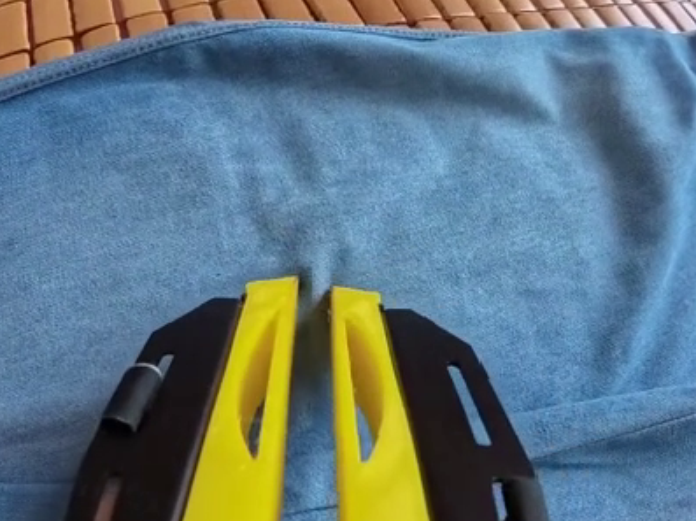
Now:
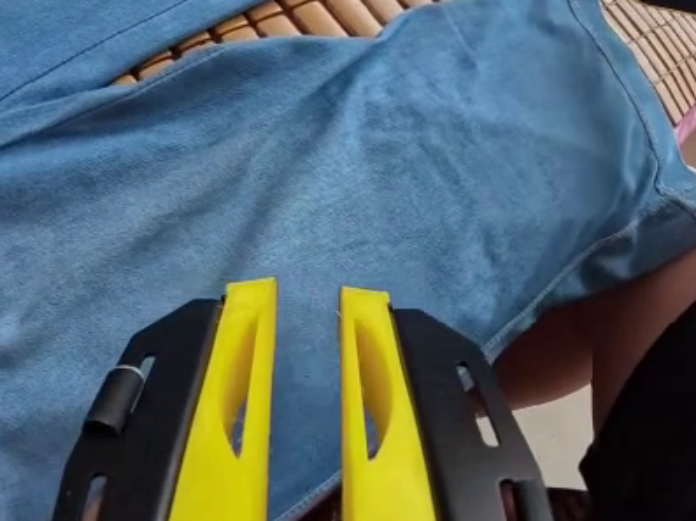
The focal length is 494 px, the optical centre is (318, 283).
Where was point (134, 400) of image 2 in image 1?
on the gripper
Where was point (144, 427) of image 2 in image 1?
on the gripper
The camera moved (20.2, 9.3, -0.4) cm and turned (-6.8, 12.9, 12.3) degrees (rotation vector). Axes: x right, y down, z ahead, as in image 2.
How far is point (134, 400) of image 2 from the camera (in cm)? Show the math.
In image 1: it moves with the camera, so can't triangulate
Depth by eye ≈ 8.7 cm
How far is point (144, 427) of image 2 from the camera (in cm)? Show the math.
In image 1: it moves with the camera, so can't triangulate
Depth by eye ≈ 8.1 cm
